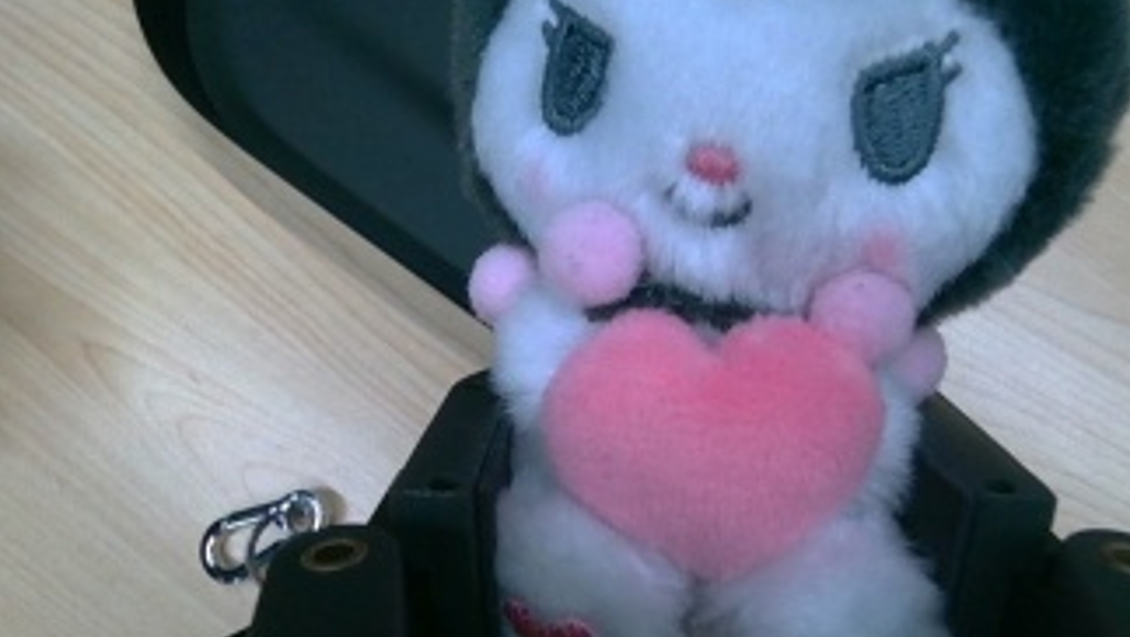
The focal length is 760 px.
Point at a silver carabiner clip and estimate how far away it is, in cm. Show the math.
Position in the image: (295, 512)
Opposite edges: (201, 562), (323, 519)
Span in pixels = √((323 − 201)² + (562 − 519)²) = 129 px
Real span ≈ 4.6 cm
Distance from the camera = focal length × real span ÷ span in pixels = 760 × 4.6 ÷ 129 = 27.1 cm
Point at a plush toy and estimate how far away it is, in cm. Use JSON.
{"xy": [757, 250], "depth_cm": 8.0}
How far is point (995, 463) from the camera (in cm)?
8.0
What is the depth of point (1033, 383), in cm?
25.8
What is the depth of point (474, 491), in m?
0.08
